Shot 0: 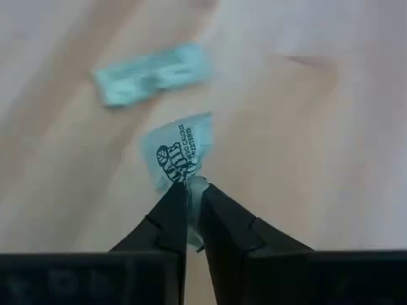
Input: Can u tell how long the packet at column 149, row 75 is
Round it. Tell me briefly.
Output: It's about 0.06 m long.
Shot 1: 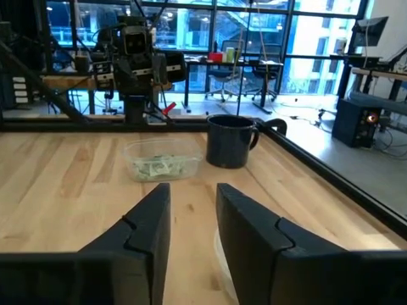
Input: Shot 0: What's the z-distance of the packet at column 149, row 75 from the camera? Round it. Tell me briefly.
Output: The camera is 0.15 m from the packet at column 149, row 75.
